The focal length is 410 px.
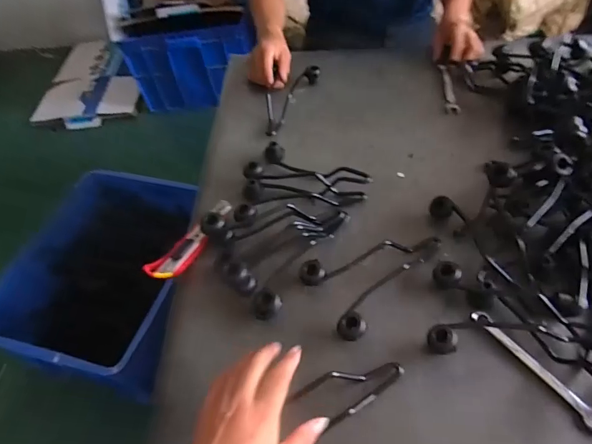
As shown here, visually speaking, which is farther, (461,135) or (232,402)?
(461,135)

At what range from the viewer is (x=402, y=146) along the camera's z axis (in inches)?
27.59

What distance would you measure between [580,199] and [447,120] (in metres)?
0.285

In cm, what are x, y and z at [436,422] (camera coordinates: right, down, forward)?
(15.1, 21.6, 43.2)

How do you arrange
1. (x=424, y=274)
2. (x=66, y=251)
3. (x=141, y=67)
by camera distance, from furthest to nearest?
(x=141, y=67)
(x=66, y=251)
(x=424, y=274)

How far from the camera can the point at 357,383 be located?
0.458 meters

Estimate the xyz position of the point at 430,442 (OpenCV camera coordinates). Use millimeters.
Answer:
(140, 229, 418)

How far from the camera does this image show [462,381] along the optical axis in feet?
1.496

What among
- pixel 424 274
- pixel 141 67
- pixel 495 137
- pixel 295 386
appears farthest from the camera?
pixel 141 67

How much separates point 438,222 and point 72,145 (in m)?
1.936

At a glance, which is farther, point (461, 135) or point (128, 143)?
point (128, 143)

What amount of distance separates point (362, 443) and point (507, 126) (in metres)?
0.566

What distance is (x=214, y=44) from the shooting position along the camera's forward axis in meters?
1.738

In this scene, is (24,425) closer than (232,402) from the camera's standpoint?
No

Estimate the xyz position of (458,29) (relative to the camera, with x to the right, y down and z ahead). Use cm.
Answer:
(32.0, -37.9, 78.8)

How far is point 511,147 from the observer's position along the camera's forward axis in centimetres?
66.9

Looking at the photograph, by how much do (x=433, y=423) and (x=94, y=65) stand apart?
7.625 ft

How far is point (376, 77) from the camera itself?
0.826m

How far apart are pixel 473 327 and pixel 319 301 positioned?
7.65 inches

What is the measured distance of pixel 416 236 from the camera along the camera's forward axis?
1.919ft

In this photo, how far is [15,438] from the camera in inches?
47.61

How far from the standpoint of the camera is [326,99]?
2.613 feet

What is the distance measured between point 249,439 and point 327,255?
0.866 feet
